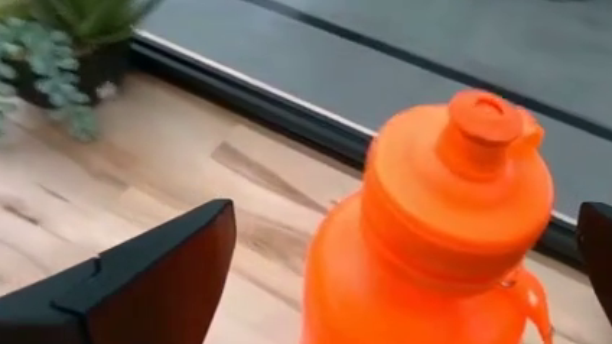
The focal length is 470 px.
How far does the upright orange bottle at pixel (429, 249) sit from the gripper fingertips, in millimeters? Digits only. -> 8
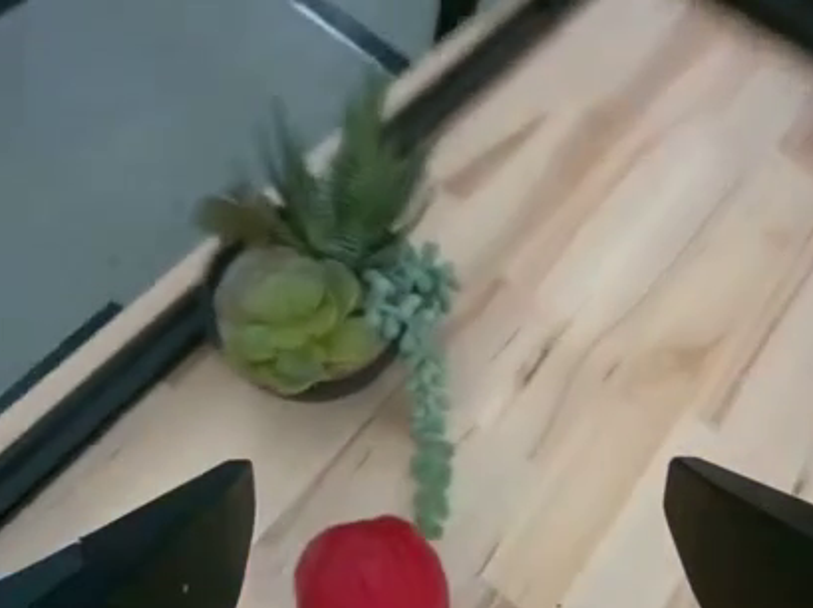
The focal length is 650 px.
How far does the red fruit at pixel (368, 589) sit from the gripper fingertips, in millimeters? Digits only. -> 167
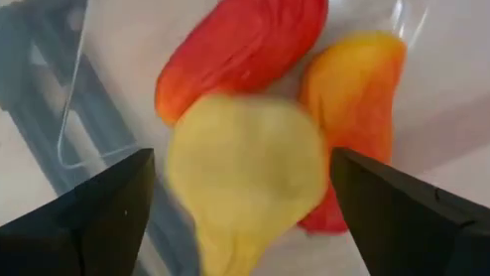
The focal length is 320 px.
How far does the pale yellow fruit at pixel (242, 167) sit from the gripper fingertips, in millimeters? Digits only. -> 53
